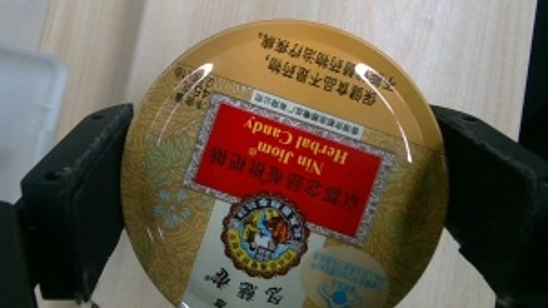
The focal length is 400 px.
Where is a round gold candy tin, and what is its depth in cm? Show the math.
Pixel: (286, 181)
Opposite edges: (122, 171), (445, 171)
Size in the image = 445 − 122 = 323 px
Physical size ≈ 6.6 cm
Depth = focal length × physical size / size in the image = 400 × 6.6 / 323 = 8.2 cm
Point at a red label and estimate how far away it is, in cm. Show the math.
Pixel: (263, 155)
Opposite edges: (208, 142), (368, 197)
Size in the image = √((368 − 208)² + (197 − 142)²) = 169 px
Physical size ≈ 3.4 cm
Depth = focal length × physical size / size in the image = 400 × 3.4 / 169 = 8.0 cm
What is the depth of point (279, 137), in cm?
8.0
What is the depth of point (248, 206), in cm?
8.0
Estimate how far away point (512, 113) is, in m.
0.192
